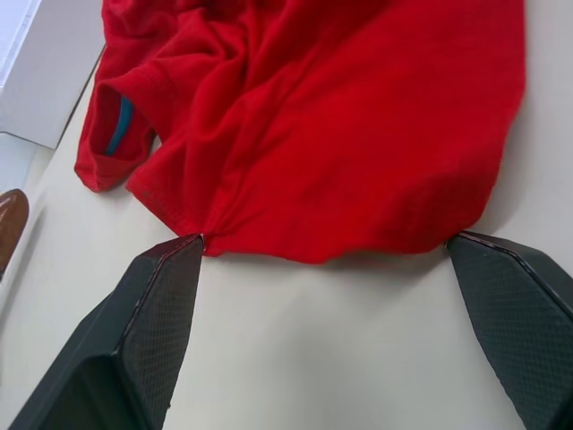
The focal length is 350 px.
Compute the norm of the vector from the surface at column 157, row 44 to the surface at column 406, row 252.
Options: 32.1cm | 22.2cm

22.2cm

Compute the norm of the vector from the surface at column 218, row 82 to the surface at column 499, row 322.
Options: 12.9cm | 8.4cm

12.9cm

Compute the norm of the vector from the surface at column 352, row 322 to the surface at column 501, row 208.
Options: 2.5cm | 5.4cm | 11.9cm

5.4cm

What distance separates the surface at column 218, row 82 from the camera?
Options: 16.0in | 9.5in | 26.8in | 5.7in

5.7in

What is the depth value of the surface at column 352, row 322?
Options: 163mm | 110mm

110mm

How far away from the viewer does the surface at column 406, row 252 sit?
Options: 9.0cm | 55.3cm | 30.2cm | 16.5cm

9.0cm

